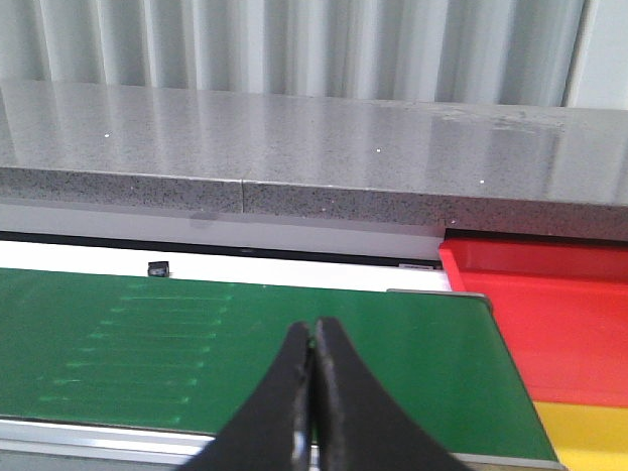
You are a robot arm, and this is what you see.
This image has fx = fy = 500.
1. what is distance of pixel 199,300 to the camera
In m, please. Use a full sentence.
The z-distance from the camera to pixel 199,300 is 0.367 metres.
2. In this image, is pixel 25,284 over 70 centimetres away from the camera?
No
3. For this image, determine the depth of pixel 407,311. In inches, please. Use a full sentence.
The depth of pixel 407,311 is 14.3 inches.
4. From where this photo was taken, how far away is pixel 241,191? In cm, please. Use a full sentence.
From the viewpoint of this photo, pixel 241,191 is 54.1 centimetres away.
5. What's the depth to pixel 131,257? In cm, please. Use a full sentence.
The z-distance from the camera to pixel 131,257 is 57.2 centimetres.
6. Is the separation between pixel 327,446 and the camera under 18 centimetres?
Yes
